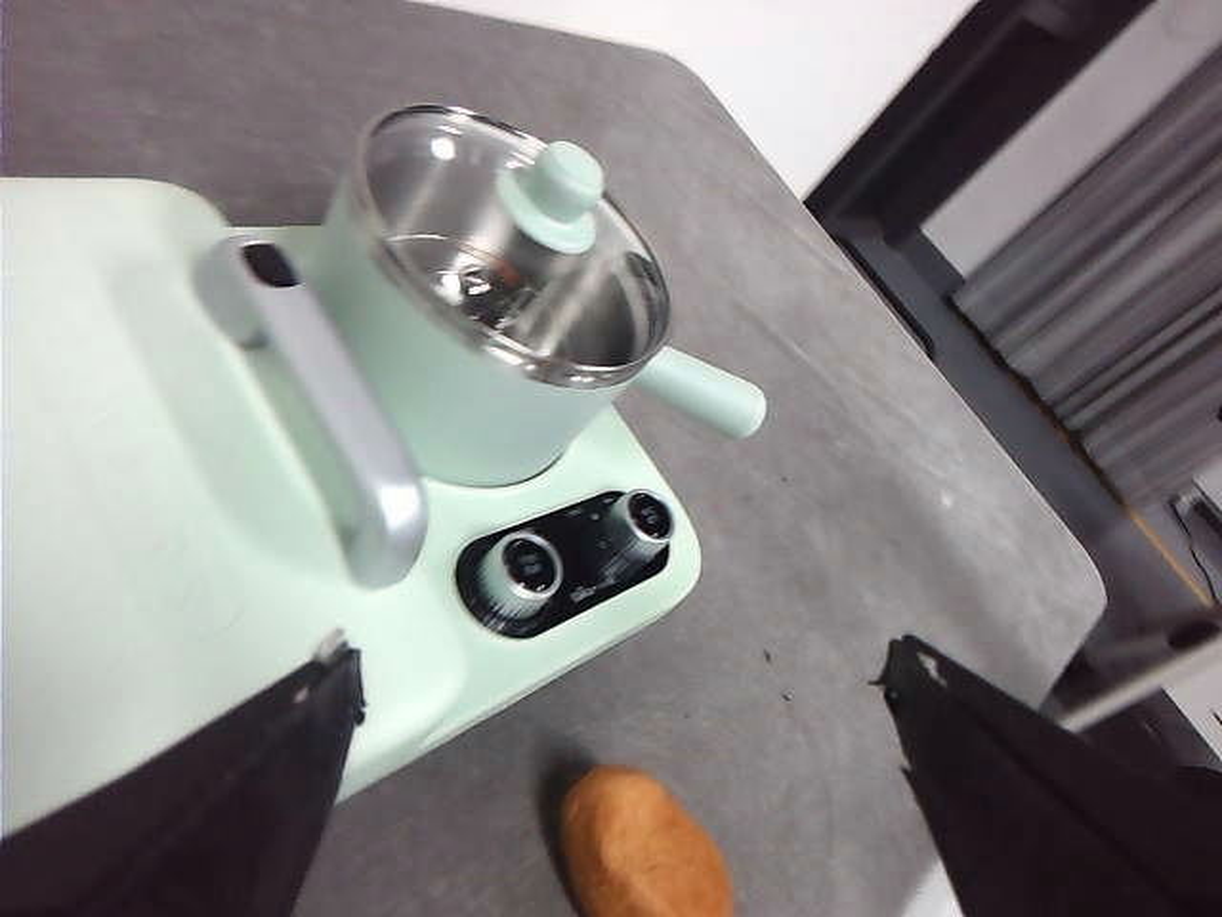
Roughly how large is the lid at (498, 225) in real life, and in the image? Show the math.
True span ~ 15.4 cm
Edges: (372, 127), (657, 348)
Span in pixels = sqrt((657 - 372)**2 + (348 - 127)**2) = 361 px
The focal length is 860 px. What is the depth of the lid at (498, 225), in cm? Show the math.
Distance = focal length * true span / span in pixels = 860 * 15.4 / 361 = 36.7 cm
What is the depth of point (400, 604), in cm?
31.1
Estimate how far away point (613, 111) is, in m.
0.865
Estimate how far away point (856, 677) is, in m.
0.574
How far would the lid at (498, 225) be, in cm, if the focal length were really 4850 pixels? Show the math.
Distance = focal length * true span / span in pixels = 4850 * 15.4 / 361 = 206.9 cm
